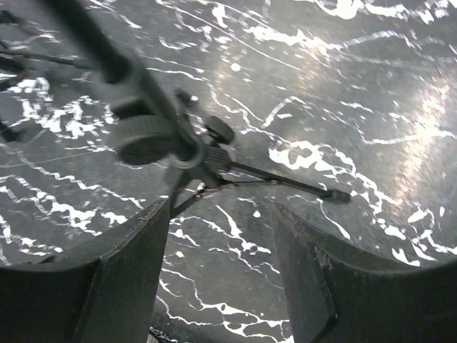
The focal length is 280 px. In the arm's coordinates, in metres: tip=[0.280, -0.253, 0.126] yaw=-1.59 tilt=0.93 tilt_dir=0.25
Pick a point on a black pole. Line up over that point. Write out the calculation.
Black pole: pixel (68, 12)
Where the gripper would land: (261, 195)
Offset right in the picture ≈ -0.007 m
Offset up in the picture ≈ 0.056 m
Picture right, in the arm's axes = (cos(yaw), sin(yaw)) = (cos(-1.59), sin(-1.59)) = (-0.019, -1.000)
Picture up, in the arm's axes = (-sin(yaw), cos(yaw)) = (1.000, -0.019)
Move = offset right × picture right + offset up × picture up = -0.007 × (-0.019, -1.000) + 0.056 × (1.000, -0.019) = (0.056, 0.006) m
Goal = tip + move = (0.280, -0.253) + (0.056, 0.006) = (0.336, -0.247) m
Distance to move = √(0.056² + 0.006²) = 0.056 m
Lined up to begin with (within 0.02 m)? 0.056 ≥ 0.02, so no
